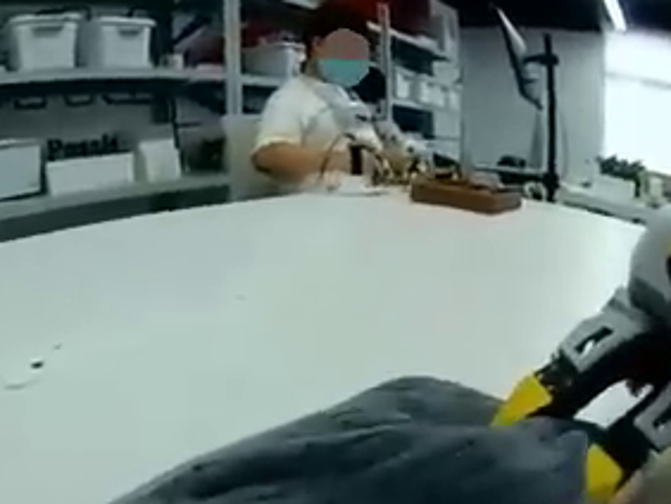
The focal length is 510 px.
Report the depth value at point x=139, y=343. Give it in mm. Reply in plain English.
Seen from the camera, point x=139, y=343 lies at a depth of 379 millimeters.
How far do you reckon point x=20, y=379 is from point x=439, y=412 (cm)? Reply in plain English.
Going straight from point x=20, y=379 to point x=439, y=412 covers 28.7 centimeters.
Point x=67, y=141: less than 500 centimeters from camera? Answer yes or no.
yes
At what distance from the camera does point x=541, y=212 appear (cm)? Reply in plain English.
From the viewpoint of this photo, point x=541, y=212 is 147.3 centimeters away.
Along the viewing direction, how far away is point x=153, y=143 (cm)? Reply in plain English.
The camera sees point x=153, y=143 at a depth of 250.1 centimeters.
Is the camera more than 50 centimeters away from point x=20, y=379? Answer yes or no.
no
